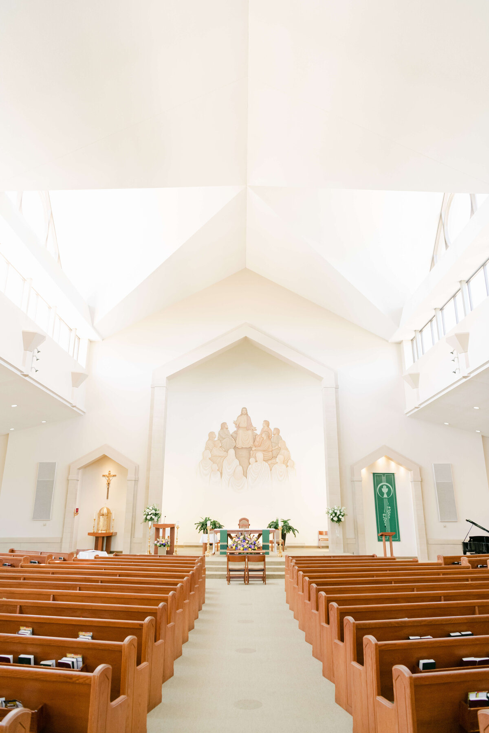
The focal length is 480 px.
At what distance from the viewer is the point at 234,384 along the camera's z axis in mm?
16703

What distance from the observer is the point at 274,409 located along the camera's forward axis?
53.8ft

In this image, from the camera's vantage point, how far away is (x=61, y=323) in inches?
469

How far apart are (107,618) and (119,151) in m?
5.69

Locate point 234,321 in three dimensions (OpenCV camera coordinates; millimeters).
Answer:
(-280, -1305, 14023)

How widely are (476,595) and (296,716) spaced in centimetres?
207

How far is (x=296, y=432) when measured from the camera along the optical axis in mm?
16156

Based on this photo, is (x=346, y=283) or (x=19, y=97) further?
(x=346, y=283)

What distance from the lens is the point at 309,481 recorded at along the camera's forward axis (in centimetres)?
1572

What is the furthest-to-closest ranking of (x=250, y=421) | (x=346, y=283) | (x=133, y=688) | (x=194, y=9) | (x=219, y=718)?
1. (x=250, y=421)
2. (x=346, y=283)
3. (x=194, y=9)
4. (x=219, y=718)
5. (x=133, y=688)

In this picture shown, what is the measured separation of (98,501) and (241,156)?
10.2 m

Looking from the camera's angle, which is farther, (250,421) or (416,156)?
(250,421)

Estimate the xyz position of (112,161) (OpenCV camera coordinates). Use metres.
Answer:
(-1.82, -2.83, 6.61)

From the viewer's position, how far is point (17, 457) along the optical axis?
12.6 m

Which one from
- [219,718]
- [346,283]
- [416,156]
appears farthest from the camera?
[346,283]

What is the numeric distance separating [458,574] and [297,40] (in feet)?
21.7

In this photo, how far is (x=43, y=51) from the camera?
500 centimetres

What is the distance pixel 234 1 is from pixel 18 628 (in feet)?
21.2

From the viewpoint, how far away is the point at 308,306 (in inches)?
558

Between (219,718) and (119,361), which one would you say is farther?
(119,361)

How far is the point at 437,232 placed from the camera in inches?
417

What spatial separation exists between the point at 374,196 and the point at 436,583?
8.37 m

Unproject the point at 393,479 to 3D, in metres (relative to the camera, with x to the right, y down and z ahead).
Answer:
(4.16, 3.17, 13.39)
